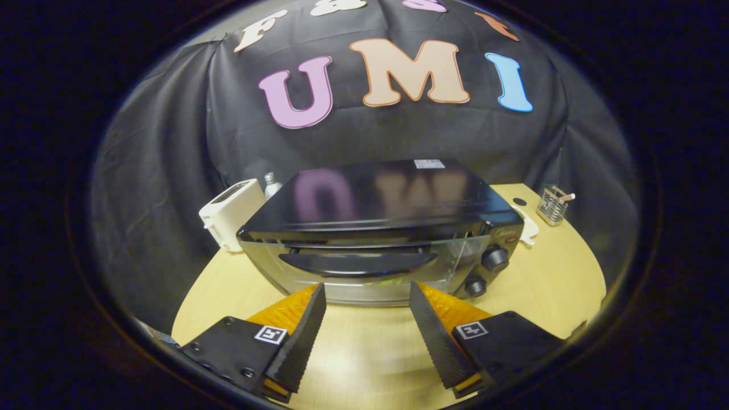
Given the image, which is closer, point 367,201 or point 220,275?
point 367,201

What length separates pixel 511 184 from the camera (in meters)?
0.601

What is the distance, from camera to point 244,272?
1.152 ft

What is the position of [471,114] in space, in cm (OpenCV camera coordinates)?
(34.3, -37.8, 47.2)

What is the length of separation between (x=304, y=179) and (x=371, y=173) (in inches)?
4.55

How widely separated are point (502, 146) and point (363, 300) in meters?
0.712

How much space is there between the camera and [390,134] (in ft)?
1.828

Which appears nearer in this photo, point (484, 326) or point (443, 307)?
point (484, 326)

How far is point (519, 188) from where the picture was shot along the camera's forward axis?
1.852 ft

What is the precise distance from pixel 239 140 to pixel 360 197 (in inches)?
28.50

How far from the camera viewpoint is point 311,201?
223 mm

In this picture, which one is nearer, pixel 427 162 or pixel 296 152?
pixel 427 162

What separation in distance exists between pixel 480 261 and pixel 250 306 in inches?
15.78

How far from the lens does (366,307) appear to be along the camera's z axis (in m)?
0.273

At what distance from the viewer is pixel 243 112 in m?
0.515

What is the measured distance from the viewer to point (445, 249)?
16.4 centimetres

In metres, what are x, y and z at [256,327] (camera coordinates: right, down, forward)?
(-0.054, 0.063, 0.060)
